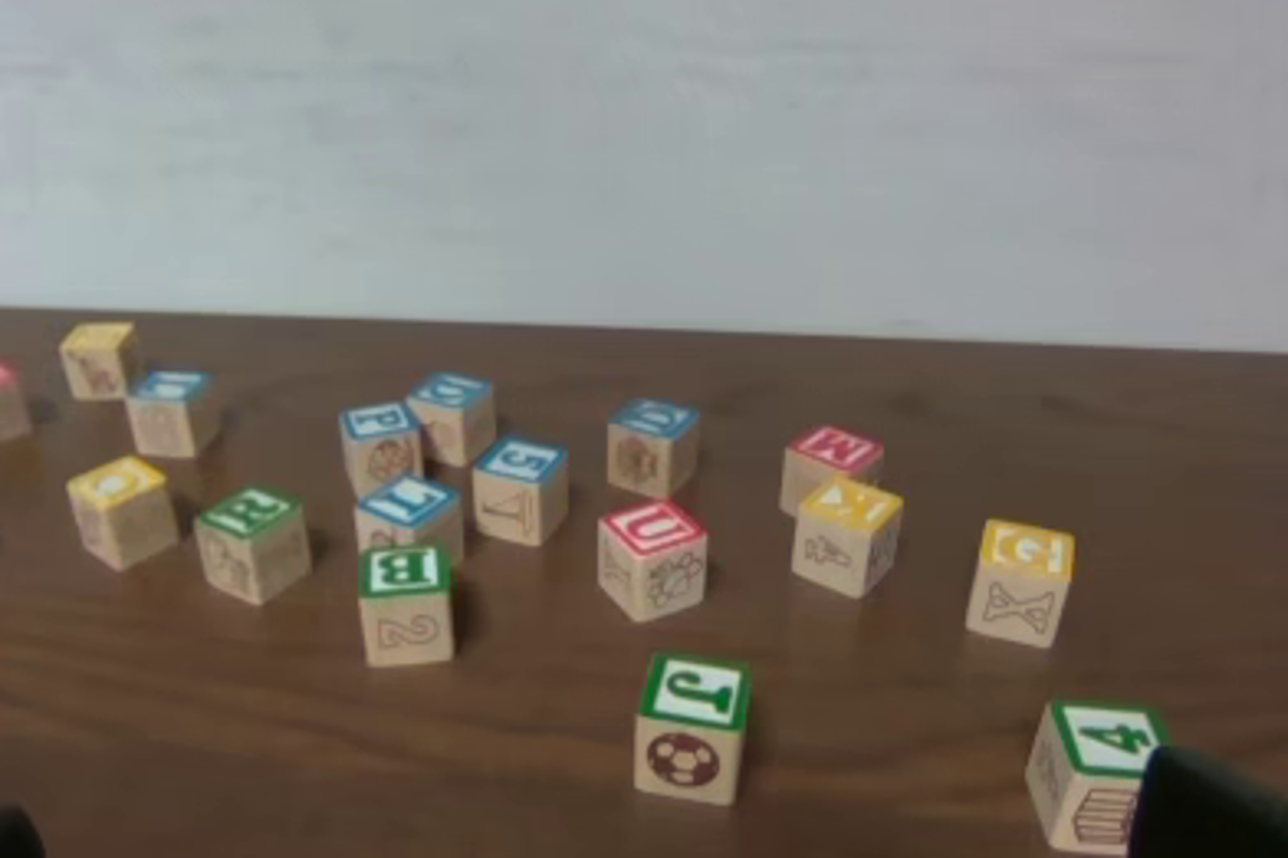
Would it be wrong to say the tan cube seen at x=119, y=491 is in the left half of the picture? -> no
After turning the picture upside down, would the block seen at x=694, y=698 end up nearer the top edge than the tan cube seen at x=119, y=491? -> yes
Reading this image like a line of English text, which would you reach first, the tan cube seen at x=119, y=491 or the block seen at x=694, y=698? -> the tan cube
